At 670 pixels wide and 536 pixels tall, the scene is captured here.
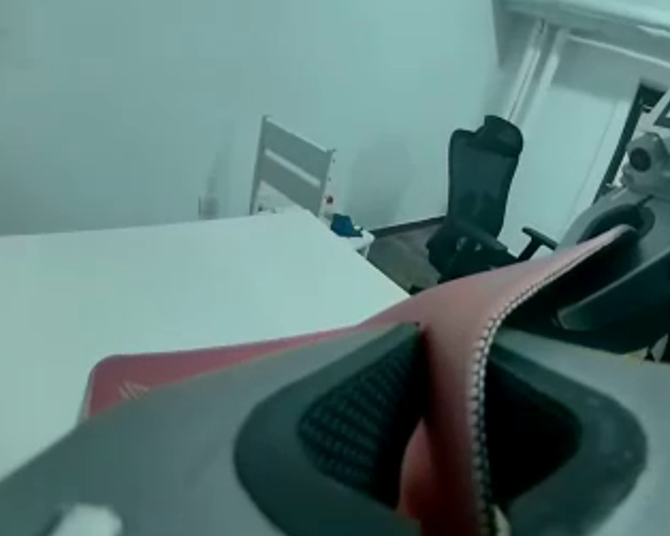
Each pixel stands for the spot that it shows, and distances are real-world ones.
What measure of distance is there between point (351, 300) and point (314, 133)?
119.2 centimetres

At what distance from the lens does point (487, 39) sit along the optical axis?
1721mm

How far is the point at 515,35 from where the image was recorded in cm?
179.7

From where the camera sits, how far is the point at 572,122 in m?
1.80

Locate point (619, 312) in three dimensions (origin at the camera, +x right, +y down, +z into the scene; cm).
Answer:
(15.4, 3.7, 14.3)

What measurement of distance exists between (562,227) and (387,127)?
5.227 ft

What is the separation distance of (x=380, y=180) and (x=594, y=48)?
1.96 meters

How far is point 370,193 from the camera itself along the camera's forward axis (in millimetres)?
2006

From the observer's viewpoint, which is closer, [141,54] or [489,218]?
[141,54]

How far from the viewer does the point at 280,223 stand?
0.70m

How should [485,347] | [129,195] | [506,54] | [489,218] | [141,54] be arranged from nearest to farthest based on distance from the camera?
1. [485,347]
2. [141,54]
3. [129,195]
4. [489,218]
5. [506,54]

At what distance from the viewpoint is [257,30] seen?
1.06 m

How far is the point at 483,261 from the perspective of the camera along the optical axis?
4.837 ft

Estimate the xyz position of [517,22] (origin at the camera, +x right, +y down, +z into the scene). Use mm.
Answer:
(1370, -1871, 1733)

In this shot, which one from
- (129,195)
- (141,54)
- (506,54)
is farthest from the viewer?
(506,54)

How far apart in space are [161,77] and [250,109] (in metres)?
0.39

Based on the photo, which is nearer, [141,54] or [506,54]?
[141,54]

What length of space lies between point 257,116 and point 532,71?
206.0cm

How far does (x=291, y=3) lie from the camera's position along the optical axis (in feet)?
3.42

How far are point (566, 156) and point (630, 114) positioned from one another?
1.976 ft

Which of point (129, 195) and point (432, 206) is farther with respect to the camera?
point (432, 206)

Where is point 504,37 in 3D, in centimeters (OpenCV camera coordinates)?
(124.4, -171.6, 178.1)

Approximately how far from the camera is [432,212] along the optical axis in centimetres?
254.9
